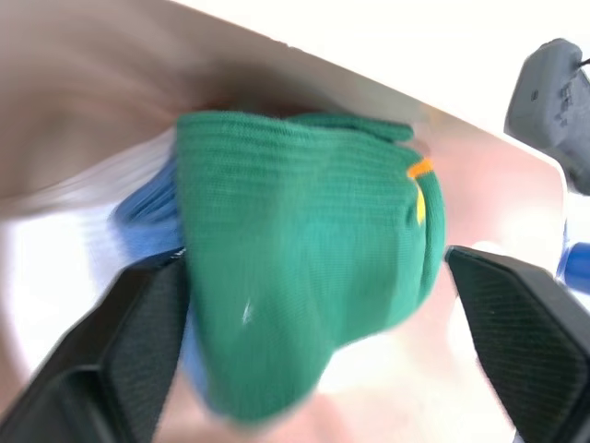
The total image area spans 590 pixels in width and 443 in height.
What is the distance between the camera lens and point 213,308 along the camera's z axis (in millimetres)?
88

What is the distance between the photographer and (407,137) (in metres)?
0.12

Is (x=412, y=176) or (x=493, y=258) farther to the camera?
(x=412, y=176)

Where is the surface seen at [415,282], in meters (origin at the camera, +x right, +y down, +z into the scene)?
(0.044, 0.023, 0.133)

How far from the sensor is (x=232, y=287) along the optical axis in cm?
9.0

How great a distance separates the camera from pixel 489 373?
0.08 meters

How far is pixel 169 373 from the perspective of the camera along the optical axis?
0.08 metres

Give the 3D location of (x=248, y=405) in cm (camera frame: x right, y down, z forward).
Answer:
(-1.2, 4.9, 9.4)

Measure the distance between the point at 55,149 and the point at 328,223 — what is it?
0.10 metres

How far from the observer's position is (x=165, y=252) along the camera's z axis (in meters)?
0.09

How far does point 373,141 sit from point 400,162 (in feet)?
0.06

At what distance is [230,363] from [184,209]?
0.04 m

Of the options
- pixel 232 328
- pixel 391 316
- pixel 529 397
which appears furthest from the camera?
pixel 391 316

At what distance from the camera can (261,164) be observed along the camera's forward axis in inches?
3.32

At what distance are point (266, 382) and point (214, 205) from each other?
5.0cm

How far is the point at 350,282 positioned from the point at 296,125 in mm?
58

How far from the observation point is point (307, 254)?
0.343 ft

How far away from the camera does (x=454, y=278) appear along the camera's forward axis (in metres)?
0.10

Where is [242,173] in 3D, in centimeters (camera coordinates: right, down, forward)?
(-1.2, -1.0, 8.4)

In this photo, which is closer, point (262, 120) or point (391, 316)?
point (262, 120)

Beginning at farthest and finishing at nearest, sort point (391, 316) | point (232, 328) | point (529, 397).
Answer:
point (391, 316)
point (232, 328)
point (529, 397)
